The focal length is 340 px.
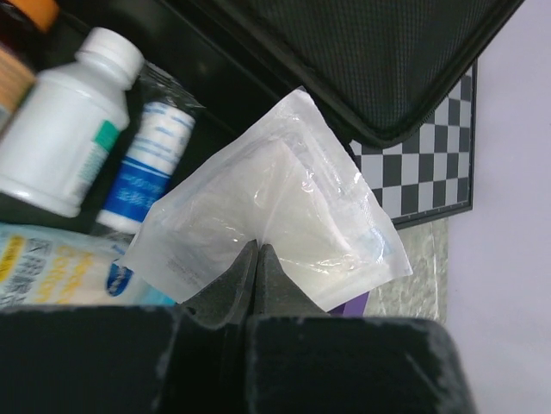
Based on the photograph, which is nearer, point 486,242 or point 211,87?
point 211,87

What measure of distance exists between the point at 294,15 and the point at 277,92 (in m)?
0.042

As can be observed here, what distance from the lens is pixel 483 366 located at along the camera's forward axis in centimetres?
53.3

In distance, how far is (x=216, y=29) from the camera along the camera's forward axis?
0.165m

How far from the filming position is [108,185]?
21.0cm

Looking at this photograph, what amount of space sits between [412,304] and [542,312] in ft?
0.592

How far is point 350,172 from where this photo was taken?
0.509 feet

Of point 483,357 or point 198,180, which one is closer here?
point 198,180

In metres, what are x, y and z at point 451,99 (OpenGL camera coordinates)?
(0.234, 0.145, -0.442)

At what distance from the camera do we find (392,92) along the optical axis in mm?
210

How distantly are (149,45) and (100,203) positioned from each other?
0.323ft

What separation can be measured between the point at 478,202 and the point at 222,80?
463mm

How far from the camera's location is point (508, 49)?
1.491 ft

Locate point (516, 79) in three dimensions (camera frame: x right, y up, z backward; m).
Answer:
(0.329, 0.175, -0.452)

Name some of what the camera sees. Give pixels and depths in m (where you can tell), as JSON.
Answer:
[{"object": "white bottle", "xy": [60, 138], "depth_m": 0.162}, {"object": "clear white pouch", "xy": [284, 198]}, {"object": "wrapped blue-and-white bottle", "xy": [146, 164], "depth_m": 0.196}]

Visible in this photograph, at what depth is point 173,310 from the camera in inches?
1.38

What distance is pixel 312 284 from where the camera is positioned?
159 mm

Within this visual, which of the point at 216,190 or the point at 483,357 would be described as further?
the point at 483,357
